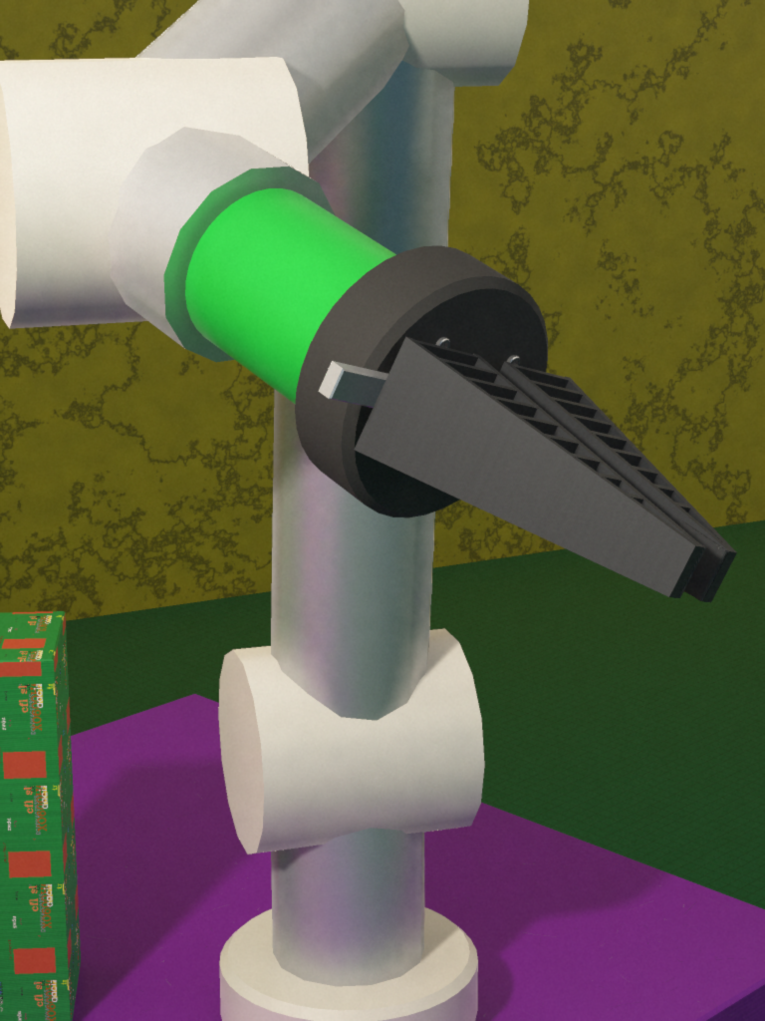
Q1. Give me the range from the camera to the surface at (455, 279).
A1. The surface at (455, 279) sits about 63.0 centimeters away.

Q2. Please report the distance between the lens and the surface at (84, 886).
A2. It's roughly 115.4 centimeters from the lens.

Q3. depth check: the surface at (754, 993) beyond the surface at (295, 458)? Reply YES or NO.
A3. YES

Q4. How far does the surface at (394, 868) lie from the point of view of this shot?
A4. Maybe 96.7 centimeters.

